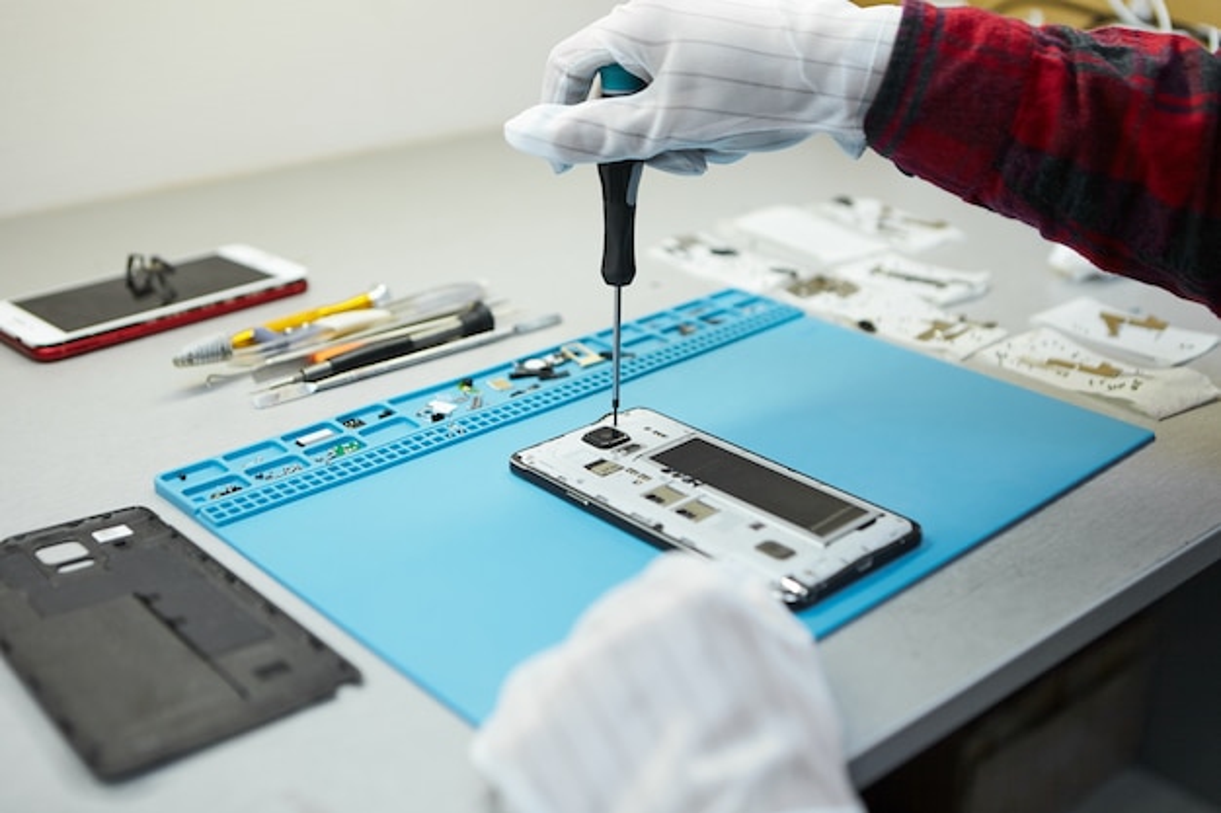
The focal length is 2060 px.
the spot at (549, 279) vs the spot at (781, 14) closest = The spot at (781, 14).
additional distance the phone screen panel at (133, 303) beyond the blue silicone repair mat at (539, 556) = 0.244 meters.
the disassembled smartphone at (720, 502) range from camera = 0.794 meters.
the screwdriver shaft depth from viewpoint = 0.842 meters.
